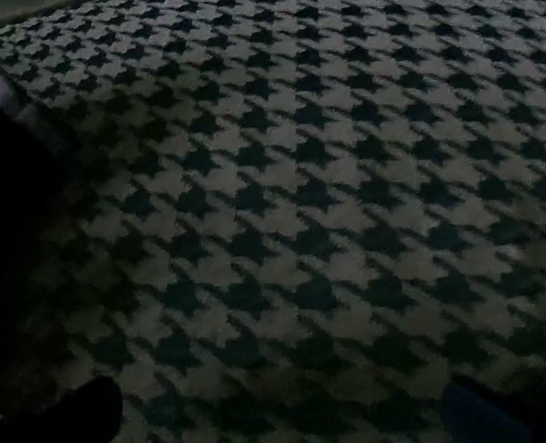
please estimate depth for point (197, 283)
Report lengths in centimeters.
~18.2 centimeters
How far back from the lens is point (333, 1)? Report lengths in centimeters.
~29.5 centimeters
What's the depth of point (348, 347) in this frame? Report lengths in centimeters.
~16.1 centimeters
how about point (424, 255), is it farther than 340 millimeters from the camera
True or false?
false
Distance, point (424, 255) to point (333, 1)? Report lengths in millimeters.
~189 millimeters
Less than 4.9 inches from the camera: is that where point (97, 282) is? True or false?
false
